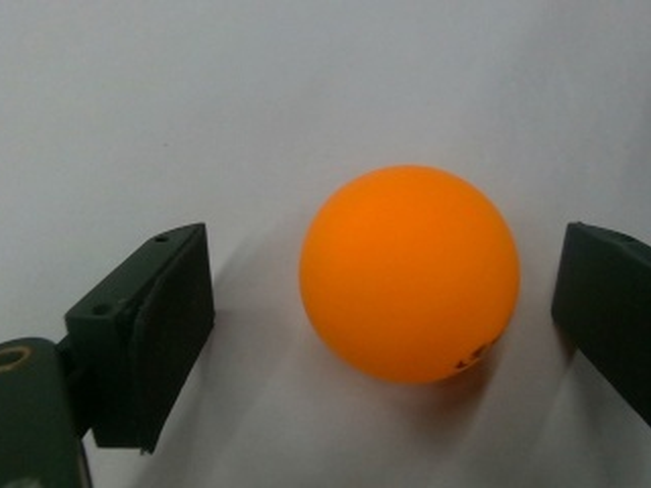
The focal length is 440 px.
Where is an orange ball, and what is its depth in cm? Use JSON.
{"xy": [411, 273], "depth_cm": 6.6}
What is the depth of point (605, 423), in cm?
8.9
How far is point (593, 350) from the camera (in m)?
0.082
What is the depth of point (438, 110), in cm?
12.8
